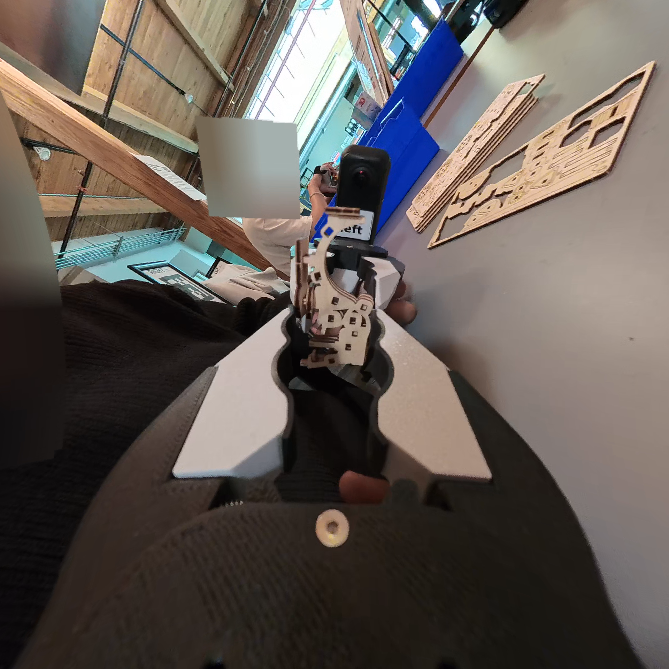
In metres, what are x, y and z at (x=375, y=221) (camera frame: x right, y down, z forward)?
(0.041, -0.112, 0.278)

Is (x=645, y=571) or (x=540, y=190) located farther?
(x=540, y=190)

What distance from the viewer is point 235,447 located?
0.222 feet

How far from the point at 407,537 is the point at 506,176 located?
31.8 cm

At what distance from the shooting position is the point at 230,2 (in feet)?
13.237

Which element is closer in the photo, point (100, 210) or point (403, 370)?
point (403, 370)

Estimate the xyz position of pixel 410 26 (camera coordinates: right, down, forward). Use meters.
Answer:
(1.137, -4.577, 4.173)

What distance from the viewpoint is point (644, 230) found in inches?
5.17

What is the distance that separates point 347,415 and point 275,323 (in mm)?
191

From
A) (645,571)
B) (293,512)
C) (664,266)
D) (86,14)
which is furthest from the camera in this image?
(86,14)

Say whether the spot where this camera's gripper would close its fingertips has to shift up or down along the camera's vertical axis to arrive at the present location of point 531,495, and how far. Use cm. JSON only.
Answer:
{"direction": "down", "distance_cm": 4.8}

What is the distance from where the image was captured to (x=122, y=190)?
4297 mm

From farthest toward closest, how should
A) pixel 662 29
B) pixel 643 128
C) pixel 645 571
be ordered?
pixel 662 29 → pixel 643 128 → pixel 645 571

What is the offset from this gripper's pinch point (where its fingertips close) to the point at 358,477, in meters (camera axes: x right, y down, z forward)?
(0.015, 0.103, 0.021)

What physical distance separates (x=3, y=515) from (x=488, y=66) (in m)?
0.816

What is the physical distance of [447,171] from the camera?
0.368 metres

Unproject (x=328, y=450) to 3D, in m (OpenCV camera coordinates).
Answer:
(-0.005, 0.096, 0.234)

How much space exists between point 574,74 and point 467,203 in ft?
0.429

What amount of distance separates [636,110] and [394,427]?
251 mm

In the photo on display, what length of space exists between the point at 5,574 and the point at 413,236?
43.6 cm

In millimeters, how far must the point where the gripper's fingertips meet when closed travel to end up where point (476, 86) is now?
621

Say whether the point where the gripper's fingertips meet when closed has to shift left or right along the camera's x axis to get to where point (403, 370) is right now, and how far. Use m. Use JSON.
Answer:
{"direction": "right", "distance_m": 0.023}

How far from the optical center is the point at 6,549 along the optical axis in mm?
133

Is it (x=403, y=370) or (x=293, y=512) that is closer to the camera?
(x=293, y=512)

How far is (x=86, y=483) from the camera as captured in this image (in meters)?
0.165

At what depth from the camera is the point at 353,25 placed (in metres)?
1.065

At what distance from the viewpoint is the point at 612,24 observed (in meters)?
0.243
